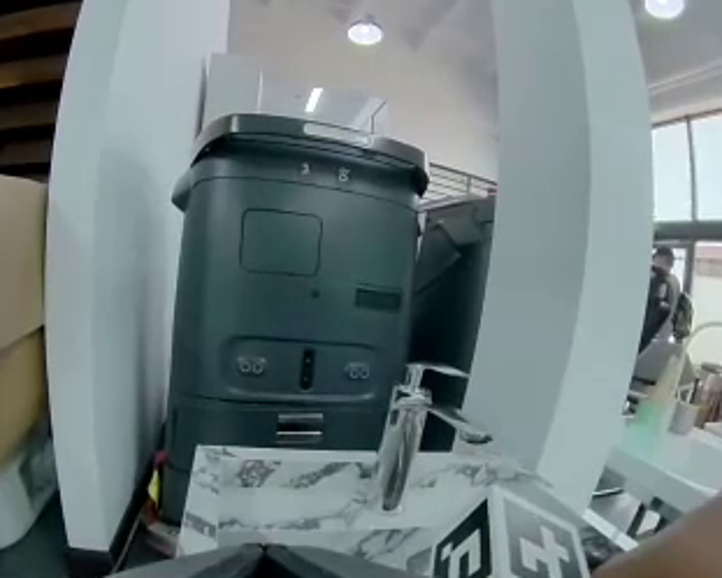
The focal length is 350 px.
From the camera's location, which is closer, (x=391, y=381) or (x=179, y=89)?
(x=391, y=381)

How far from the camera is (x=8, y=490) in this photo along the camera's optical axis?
1.574 feet

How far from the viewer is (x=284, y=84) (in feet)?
15.75

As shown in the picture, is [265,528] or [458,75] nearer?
[265,528]

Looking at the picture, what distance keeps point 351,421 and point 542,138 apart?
68.7 cm

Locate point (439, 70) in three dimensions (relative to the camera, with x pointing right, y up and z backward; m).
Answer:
(1.220, 3.142, -5.014)

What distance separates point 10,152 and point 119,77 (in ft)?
6.55

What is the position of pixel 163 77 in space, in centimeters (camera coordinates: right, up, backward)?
(-50.8, 63.2, -86.1)

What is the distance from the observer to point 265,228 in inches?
26.84

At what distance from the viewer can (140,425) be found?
2.589 ft

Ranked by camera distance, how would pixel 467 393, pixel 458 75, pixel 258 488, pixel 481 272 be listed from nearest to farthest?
1. pixel 258 488
2. pixel 467 393
3. pixel 481 272
4. pixel 458 75

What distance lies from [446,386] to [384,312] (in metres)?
0.39

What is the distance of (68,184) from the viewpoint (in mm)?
483

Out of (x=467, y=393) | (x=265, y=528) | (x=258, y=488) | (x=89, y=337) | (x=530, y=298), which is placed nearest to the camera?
(x=265, y=528)

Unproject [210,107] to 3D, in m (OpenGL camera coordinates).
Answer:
(-0.685, 0.929, -1.604)

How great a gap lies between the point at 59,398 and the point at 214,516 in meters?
0.49

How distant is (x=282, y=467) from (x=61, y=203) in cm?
57.8

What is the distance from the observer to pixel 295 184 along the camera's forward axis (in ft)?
2.31

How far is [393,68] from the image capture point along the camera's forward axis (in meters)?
4.94

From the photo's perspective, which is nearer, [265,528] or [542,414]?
[265,528]

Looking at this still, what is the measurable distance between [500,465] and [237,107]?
182.7cm

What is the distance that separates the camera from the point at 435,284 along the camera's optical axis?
45.34 inches

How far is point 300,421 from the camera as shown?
69.9cm
